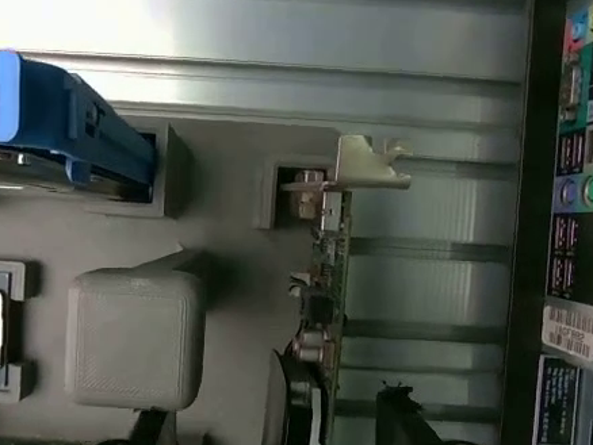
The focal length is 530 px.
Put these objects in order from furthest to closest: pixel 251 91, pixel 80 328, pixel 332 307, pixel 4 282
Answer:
pixel 251 91 > pixel 4 282 > pixel 332 307 > pixel 80 328

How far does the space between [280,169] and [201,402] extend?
0.388 feet

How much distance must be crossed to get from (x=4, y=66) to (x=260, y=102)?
0.570ft

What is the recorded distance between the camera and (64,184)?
13.4cm

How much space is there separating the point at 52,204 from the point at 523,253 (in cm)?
21.7

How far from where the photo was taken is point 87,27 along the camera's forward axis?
0.25 metres

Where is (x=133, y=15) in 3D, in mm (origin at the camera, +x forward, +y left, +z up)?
(250, 78, 99)

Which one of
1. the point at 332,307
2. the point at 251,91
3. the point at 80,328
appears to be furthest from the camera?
the point at 251,91

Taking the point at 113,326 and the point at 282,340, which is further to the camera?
the point at 282,340

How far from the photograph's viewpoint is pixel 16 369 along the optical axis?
228 millimetres

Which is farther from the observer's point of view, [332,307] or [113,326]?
[332,307]

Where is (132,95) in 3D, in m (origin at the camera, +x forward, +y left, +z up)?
(0.251, 0.079, 0.061)

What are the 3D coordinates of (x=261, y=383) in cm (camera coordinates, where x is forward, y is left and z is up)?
(25.0, 1.6, -7.6)

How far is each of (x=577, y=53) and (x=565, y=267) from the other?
0.09 meters

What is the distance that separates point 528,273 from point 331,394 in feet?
0.40

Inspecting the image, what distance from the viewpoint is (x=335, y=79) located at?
25.8cm

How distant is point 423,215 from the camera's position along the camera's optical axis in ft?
0.86

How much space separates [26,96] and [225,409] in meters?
0.19

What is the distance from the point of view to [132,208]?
20.6 centimetres

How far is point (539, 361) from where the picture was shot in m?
0.25

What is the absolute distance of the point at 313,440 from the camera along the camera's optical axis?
0.17m

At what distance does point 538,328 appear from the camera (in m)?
0.25

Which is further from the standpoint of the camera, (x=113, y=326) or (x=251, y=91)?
(x=251, y=91)
